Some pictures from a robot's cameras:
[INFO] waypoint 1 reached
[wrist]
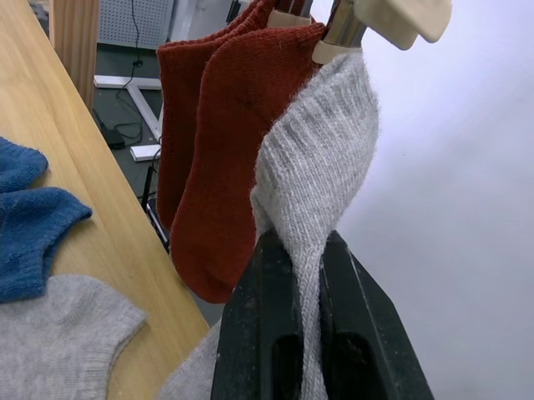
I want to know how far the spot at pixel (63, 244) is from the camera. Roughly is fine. ~23 centimetres
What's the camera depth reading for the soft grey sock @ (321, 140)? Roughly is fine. ~7 centimetres
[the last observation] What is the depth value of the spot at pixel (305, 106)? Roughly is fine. ~7 centimetres
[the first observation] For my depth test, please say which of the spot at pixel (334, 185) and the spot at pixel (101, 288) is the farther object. the spot at pixel (101, 288)
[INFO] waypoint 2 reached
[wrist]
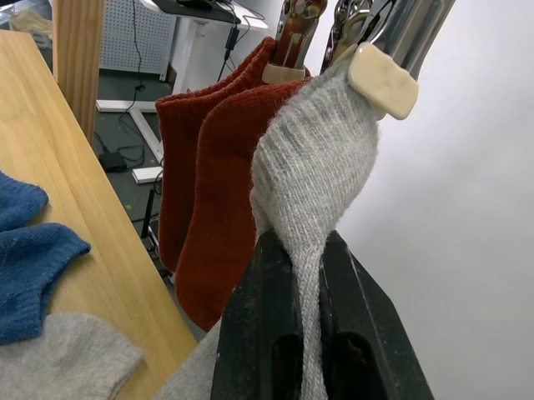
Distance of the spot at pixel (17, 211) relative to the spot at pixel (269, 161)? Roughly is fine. ~25 centimetres
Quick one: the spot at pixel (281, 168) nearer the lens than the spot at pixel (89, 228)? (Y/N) Y
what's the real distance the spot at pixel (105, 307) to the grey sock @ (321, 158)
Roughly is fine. ~22 centimetres
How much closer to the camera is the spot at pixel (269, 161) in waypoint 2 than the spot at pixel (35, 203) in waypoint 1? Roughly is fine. 15 centimetres
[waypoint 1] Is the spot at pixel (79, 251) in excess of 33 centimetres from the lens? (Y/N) N
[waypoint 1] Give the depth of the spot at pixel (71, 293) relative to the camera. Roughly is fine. ~20 centimetres
